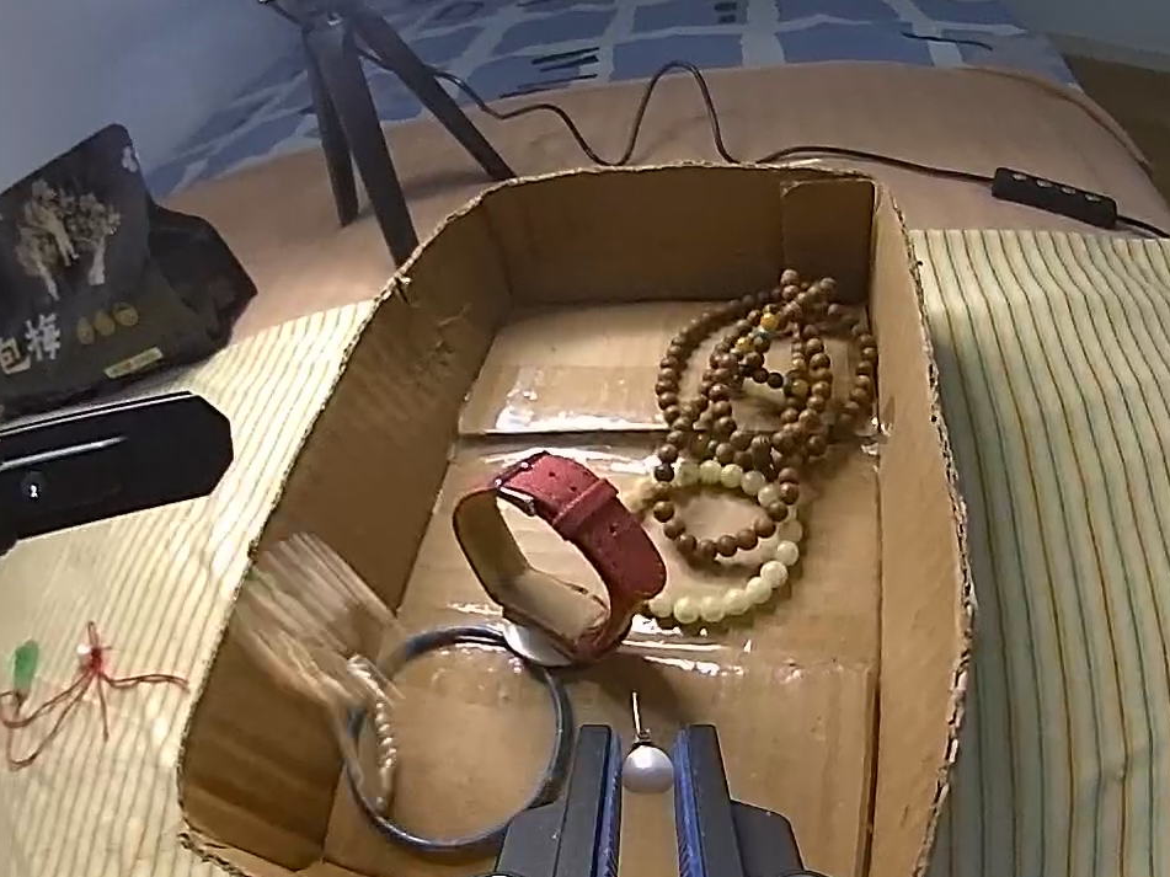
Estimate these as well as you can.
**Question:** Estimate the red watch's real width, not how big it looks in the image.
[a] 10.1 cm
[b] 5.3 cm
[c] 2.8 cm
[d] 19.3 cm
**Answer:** [b]

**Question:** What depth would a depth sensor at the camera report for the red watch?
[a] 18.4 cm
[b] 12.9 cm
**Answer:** [a]

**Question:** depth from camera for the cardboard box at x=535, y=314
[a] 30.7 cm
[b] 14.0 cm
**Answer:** [a]

